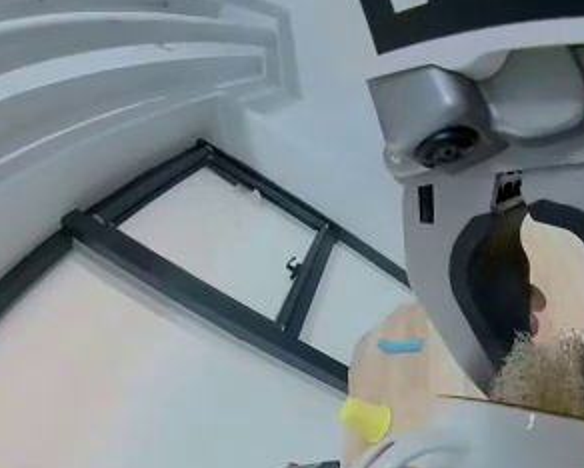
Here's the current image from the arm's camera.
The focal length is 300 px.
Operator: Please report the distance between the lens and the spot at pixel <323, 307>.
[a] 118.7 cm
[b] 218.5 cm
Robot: a
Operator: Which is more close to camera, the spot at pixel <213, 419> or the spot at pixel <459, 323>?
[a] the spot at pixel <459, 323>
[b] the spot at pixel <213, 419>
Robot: a
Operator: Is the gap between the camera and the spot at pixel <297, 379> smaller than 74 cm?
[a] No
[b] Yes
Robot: a
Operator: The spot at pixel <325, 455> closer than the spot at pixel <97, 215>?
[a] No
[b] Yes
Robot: b
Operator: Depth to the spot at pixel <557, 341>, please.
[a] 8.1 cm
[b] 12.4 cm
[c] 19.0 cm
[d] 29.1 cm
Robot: a
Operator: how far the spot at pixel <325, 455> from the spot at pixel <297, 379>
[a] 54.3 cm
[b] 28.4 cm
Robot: b
